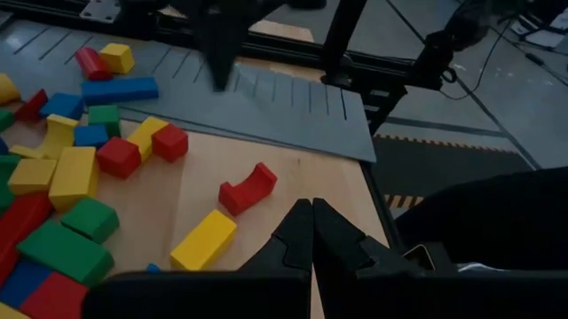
Which has less clearance from the photo's top edge, the blue block at <122, 89> or the green block at <56, 247>? Format: JSON
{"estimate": "the blue block"}

If the arm slides the green block at <56, 247> to the left in the image, does that move it toward or away from the yellow block at <204, 245>? Format: JSON
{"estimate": "away from"}

If you crop this photo a little at a time from the bottom edge, which of the yellow block at <204, 245> or the blue block at <122, 89> gets cut off first? Format: JSON
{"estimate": "the yellow block"}

Should a planner that only sees the right half of the picture be able to grasp the green block at <56, 247>? Format: JSON
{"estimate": "no"}

Suppose the blue block at <122, 89> were placed in the yellow block at <204, 245>'s spot. Would it appear larger in the camera image than it does now? Format: JSON
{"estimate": "yes"}

